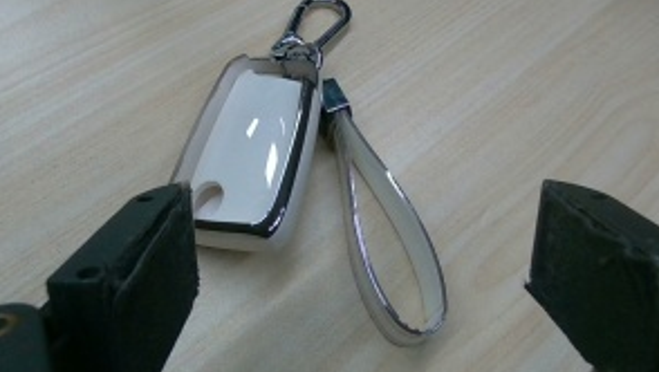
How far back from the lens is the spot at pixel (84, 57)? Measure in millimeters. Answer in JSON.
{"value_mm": 182}

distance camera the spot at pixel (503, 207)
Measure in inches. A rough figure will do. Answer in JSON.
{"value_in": 6}

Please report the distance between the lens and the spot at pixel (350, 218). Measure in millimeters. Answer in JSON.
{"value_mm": 147}

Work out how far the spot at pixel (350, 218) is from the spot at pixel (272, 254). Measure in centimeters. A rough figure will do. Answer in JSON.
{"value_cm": 3}

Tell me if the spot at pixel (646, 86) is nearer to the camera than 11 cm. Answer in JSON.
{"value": false}

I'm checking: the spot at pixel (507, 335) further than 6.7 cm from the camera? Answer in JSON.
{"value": true}

